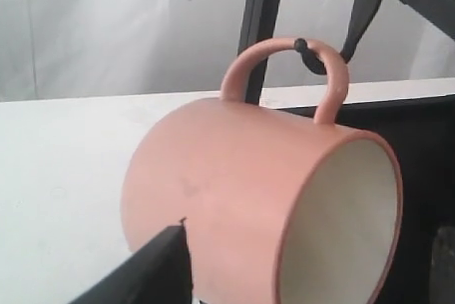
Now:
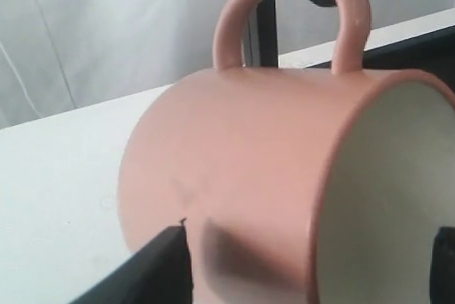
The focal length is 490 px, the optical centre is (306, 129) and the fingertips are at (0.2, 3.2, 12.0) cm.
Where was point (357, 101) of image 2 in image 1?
[329, 146]
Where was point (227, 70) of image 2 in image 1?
[230, 102]
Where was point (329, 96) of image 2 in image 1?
[309, 139]
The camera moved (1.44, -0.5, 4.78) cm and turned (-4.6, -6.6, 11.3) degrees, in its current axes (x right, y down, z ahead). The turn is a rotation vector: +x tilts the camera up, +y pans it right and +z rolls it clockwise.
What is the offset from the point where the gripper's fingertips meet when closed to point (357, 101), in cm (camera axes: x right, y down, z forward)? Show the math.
Match in image 1: (329, 146)
Lens distortion: small
Without the rotation = (329, 146) rotated by (4.6, 6.6, -11.3) degrees = (385, 96)
Shift in x = 385 − 357 = 28 px
Pixels from centre = 385 − 306 = 79 px
Depth = (focal length × move right − pixels from centre × move ahead) / shift = (490 × 1.44 − 79 × 4.78) / 28 = (705.6 − 377.62) / 28 = 327.98 / 28 = 11.7 cm
Right of the camera = (x − centre x) × depth / focal length = (357 − 306) × 11.7 / 490 = 1.2 cm
Down from the camera = (y − centre y) × depth / focal length = (101 − 129) × 11.7 / 490 = -0.7 cm
Offset = (right, down, depth) − fingertips = (1.2, -0.7, 11.7) − (0.2, 3.2, 12.0) = (1.0, -3.9, -0.3) cm
Would closing now pinch that exact spot? no
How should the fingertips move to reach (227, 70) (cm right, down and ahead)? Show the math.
Match in image 1: (230, 102)
Lens distortion: small
Without the rotation = (230, 102) rotated by (4.6, 6.6, -11.3) degrees = (279, 73)
Shift in x = 279 − 227 = 52 px
Pixels from centre = 279 − 306 = -27 px
Depth = (focal length × move right − pixels from centre × move ahead) / shift = (490 × 1.44 − (-27) × 4.78) / 52 = (705.6 − (-129.06)) / 52 = 834.66 / 52 = 16.1 cm
Right of the camera = (x − centre x) × depth / focal length = (227 − 306) × 16.1 / 490 = -2.6 cm
Down from the camera = (y − centre y) × depth / focal length = (70 − 129) × 16.1 / 490 = -1.9 cm
Offset = (right, down, depth) − fingertips = (-2.6, -1.9, 16.1) − (0.2, 3.2, 12.0) = (-2.8, -5.1, 4.1) cm
Would closing now pinch that exact spot? no
